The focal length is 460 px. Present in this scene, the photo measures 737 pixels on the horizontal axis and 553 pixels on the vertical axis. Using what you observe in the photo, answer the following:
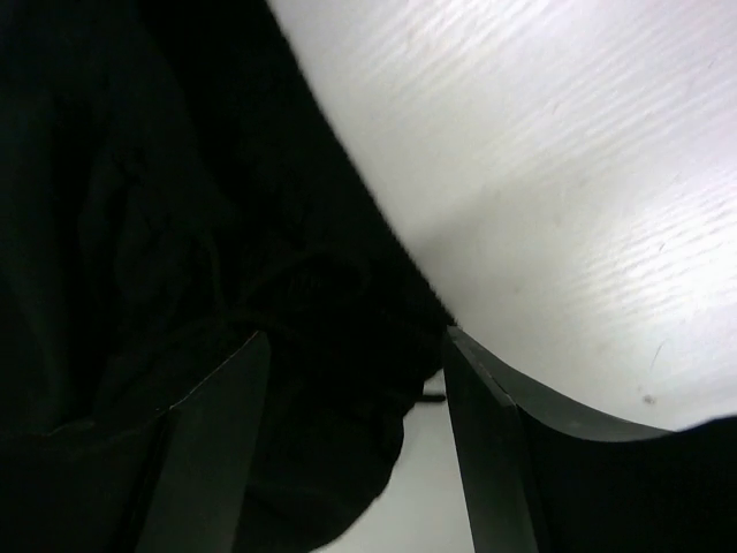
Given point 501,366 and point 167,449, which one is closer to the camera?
point 167,449

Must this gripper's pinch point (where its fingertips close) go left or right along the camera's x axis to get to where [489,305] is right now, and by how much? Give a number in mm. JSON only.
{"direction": "right", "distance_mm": 56}

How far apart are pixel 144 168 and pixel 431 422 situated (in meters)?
0.179

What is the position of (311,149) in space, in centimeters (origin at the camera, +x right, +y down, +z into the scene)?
(-2.5, -5.5, 19.1)

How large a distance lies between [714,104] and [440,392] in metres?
0.152

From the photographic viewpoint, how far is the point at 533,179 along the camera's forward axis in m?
0.172

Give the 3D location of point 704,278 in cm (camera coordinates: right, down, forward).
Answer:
(12.4, -0.1, 16.8)

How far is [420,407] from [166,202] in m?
0.153

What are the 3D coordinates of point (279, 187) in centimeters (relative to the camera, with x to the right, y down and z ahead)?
(-4.0, -4.0, 19.8)

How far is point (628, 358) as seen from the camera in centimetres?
18.6

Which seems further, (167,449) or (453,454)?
(453,454)

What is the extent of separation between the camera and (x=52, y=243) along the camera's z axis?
21.8cm

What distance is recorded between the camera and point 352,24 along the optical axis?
171mm

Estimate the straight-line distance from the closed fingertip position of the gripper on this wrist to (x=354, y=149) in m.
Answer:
0.082

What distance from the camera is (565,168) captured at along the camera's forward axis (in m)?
0.168

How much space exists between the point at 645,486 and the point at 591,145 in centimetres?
14.6

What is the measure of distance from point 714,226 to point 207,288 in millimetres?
207

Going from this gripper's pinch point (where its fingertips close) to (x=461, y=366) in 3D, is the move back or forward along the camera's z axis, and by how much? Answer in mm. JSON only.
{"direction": "back", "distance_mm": 28}

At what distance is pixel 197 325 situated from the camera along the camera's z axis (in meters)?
0.214

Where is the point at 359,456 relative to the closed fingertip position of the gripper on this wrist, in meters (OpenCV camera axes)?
(0.000, 0.069, 0.078)

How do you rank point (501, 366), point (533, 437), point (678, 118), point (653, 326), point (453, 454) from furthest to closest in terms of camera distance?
point (453, 454) > point (653, 326) > point (678, 118) > point (501, 366) > point (533, 437)

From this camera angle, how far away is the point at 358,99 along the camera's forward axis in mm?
179

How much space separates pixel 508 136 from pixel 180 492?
15.4cm

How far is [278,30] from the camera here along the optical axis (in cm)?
17.8

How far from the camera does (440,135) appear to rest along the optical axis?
176 mm

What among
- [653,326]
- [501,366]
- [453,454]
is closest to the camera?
[501,366]
